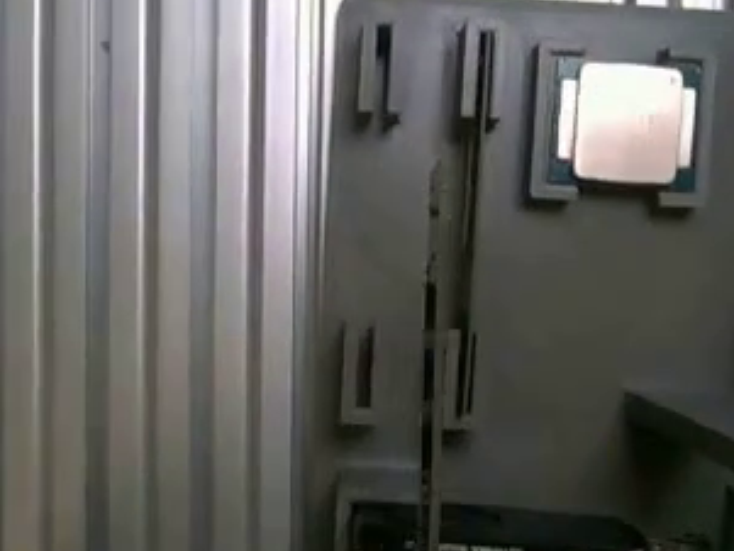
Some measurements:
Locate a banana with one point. Banana not found
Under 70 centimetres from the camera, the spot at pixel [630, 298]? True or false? True
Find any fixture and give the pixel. [537, 337]
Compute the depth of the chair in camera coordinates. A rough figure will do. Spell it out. Not in the image
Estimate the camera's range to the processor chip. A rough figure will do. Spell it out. Thirty-five centimetres
